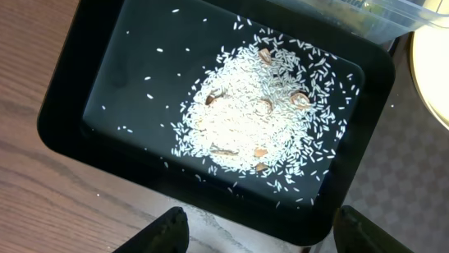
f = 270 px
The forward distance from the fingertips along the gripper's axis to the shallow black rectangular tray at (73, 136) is one hundred fifty-three millimetres.
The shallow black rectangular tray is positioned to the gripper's left.
